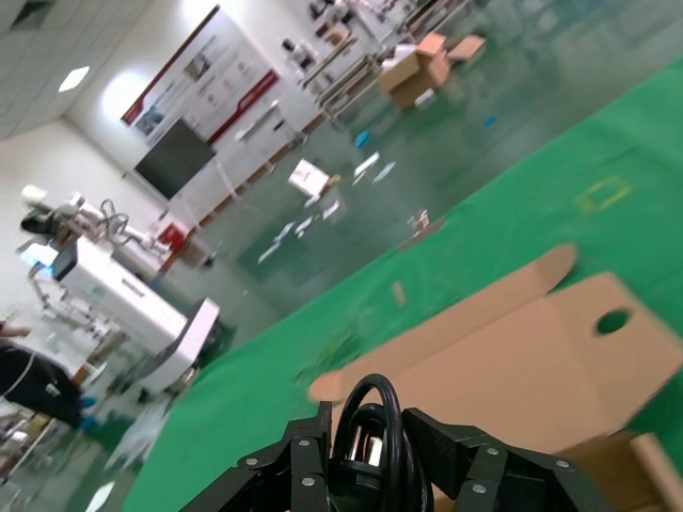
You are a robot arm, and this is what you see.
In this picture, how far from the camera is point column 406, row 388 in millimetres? 380 millimeters
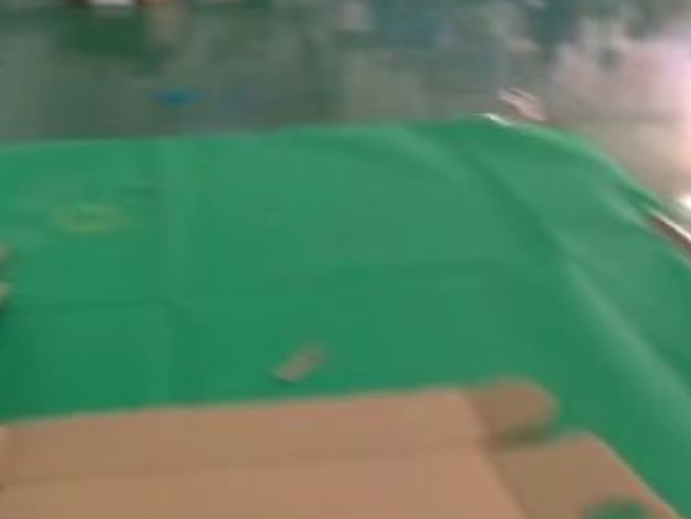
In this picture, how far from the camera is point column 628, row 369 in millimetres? 487 millimeters
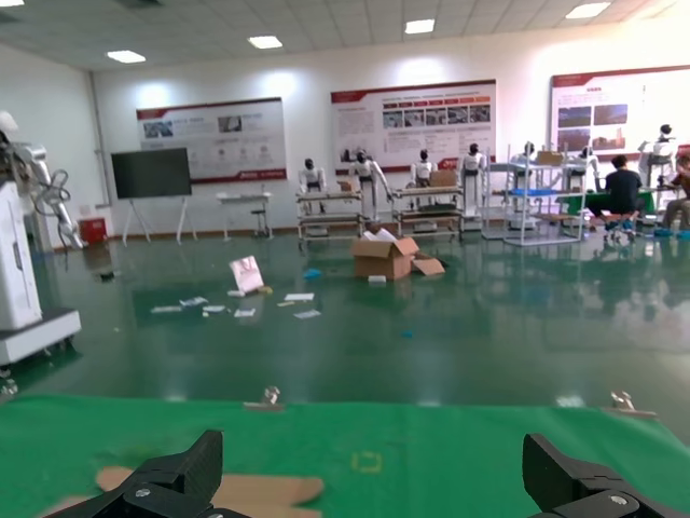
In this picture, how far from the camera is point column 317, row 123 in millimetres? 7080 millimeters
